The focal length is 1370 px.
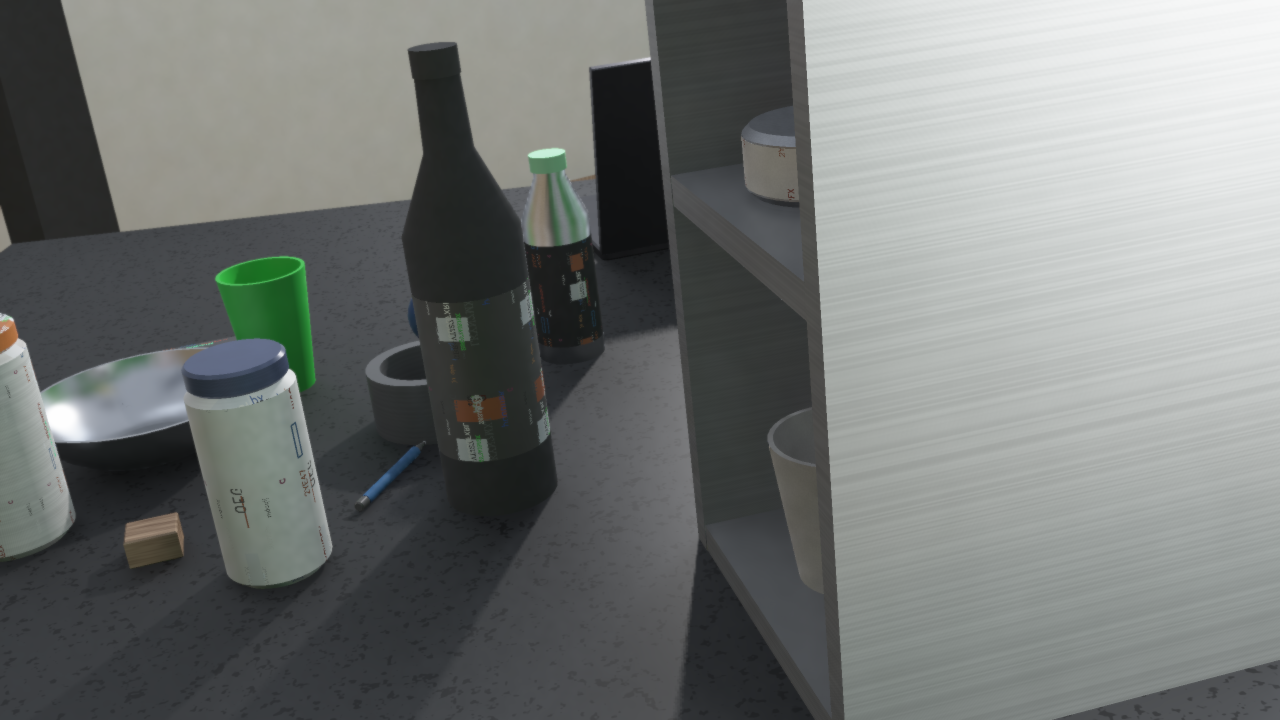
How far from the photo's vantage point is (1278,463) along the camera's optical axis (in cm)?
63.1

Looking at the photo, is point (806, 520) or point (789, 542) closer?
point (806, 520)

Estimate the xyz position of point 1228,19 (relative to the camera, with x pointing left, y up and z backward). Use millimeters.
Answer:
(-235, 136, -546)

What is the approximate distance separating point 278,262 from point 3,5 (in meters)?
1.15

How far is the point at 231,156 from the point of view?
12.151 feet

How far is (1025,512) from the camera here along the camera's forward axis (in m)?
0.60

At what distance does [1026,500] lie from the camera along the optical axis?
602 mm

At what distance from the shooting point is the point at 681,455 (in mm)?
956

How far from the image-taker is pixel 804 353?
80.2 centimetres

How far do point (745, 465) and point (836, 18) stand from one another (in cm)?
36.5

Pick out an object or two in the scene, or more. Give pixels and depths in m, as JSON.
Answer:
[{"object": "block", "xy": [153, 540], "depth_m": 0.882}, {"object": "pen", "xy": [388, 477], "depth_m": 0.957}]

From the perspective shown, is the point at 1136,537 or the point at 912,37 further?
the point at 1136,537

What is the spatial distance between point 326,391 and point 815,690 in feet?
1.98

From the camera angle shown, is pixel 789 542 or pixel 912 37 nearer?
pixel 912 37

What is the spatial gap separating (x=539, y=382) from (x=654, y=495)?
0.11 metres

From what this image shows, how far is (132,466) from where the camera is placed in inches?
39.42

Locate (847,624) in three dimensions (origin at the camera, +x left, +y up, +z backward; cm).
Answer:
(-9.1, -11.6, -60.1)

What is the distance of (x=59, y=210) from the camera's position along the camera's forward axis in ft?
6.96
